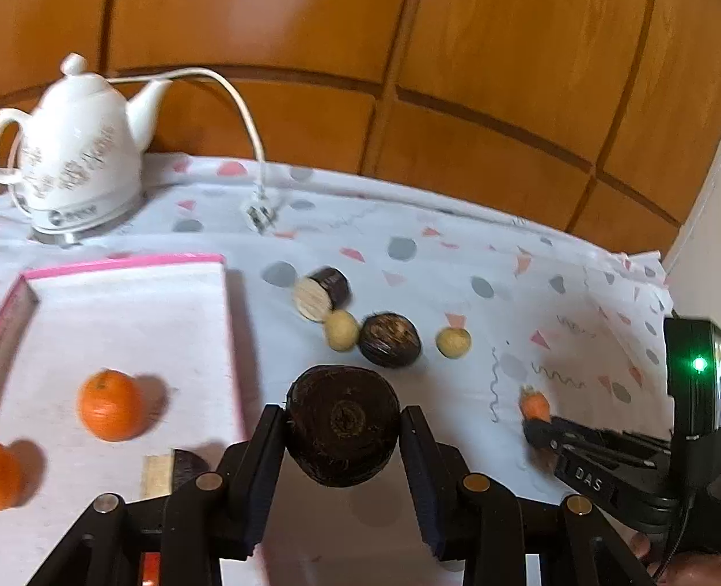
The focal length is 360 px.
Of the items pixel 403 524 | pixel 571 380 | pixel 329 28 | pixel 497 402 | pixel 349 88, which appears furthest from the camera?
pixel 349 88

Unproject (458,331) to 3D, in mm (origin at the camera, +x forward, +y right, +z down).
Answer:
(273, 78, 29)

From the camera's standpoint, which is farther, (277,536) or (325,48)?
(325,48)

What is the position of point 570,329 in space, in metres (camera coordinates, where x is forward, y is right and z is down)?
(0.373, 0.254, 0.040)

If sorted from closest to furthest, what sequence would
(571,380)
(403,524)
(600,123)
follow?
1. (403,524)
2. (571,380)
3. (600,123)

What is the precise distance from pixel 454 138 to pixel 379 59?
0.152 meters

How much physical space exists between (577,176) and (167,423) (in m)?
0.646

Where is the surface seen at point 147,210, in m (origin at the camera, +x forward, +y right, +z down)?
(0.348, -0.243, -0.100)

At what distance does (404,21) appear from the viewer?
0.342m

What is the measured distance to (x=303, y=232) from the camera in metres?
0.360

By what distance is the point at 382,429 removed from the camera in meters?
0.107

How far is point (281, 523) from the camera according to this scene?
14.6cm

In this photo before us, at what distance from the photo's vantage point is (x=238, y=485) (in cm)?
7.0

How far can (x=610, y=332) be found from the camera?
397mm

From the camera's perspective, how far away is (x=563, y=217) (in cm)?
54.9

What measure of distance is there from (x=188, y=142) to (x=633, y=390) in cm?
63.6

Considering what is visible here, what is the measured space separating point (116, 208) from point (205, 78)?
0.197 meters

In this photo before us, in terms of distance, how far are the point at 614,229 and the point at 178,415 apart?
29.89 inches

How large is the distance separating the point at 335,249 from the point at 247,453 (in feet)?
0.889

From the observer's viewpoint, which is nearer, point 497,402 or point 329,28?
point 497,402

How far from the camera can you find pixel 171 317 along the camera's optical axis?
23.3 centimetres

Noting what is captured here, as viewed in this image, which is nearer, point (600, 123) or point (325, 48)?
point (325, 48)

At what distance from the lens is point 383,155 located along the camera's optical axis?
0.462m
